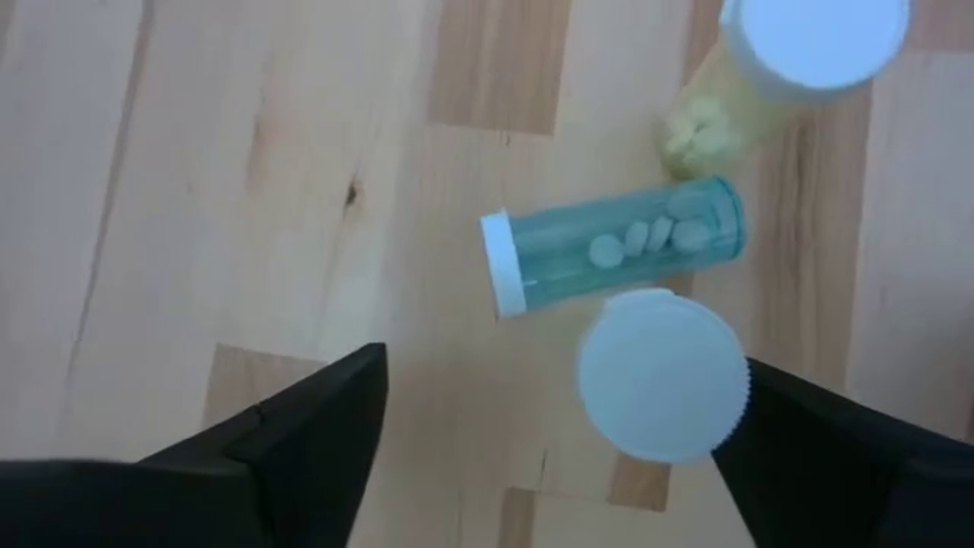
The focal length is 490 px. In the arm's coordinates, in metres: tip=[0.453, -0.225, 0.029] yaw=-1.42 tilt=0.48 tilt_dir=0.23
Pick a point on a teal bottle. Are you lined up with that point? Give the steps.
Teal bottle: at (618, 261)
Going straight down, the gripper lands at: (532, 360)
Error right in the picture ≈ 0.022 m
Error up in the picture ≈ 0.026 m
Picture right, in the arm's axes = (cos(yaw), sin(yaw)) = (cos(-1.42), sin(-1.42)) = (0.150, -0.989)
Picture up, in the arm's axes = (-sin(yaw), cos(yaw)) = (0.989, 0.150)
Move = error right · picture right + error up · picture up = 0.022 · (0.150, -0.989) + 0.026 · (0.989, 0.150) = (0.029, -0.018) m
Goal = tip + move = (0.453, -0.225) + (0.029, -0.018) = (0.482, -0.243) m
Distance to move = √(0.029² + (-0.018)²) = 0.034 m
Lined up (within 0.02 m)? 0.034 ≥ 0.02, so no
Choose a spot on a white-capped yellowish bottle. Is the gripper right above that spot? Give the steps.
White-capped yellowish bottle: at (664, 378)
Going straight down, the gripper lands at: (532, 360)
Error right in the picture ≈ 0.016 m
Error up in the picture ≈ 0.001 m
Picture right, in the arm's axes = (cos(yaw), sin(yaw)) = (cos(-1.42), sin(-1.42)) = (0.150, -0.989)
Picture up, in the arm's axes = (-sin(yaw), cos(yaw)) = (0.989, 0.150)
Move = error right · picture right + error up · picture up = 0.016 · (0.150, -0.989) + 0.001 · (0.989, 0.150) = (0.003, -0.016) m
Goal = tip + move = (0.453, -0.225) + (0.003, -0.016) = (0.456, -0.241) m
Distance to move = √(0.003² + (-0.016)²) = 0.016 m
Lined up (within 0.02 m)? 0.016 < 0.02, so yes
